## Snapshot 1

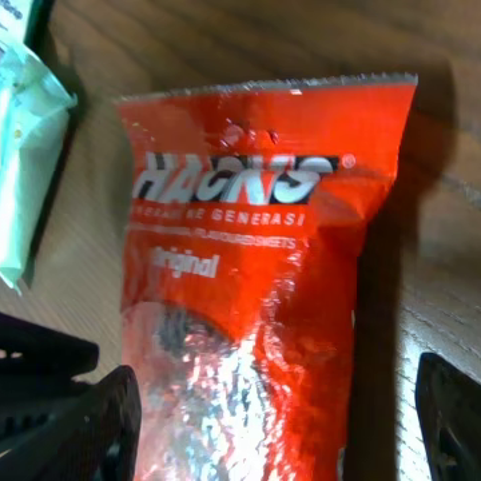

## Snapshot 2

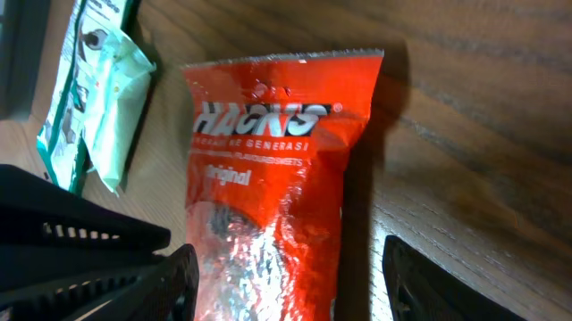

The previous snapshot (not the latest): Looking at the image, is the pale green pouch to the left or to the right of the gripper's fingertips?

left

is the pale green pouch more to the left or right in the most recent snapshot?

left

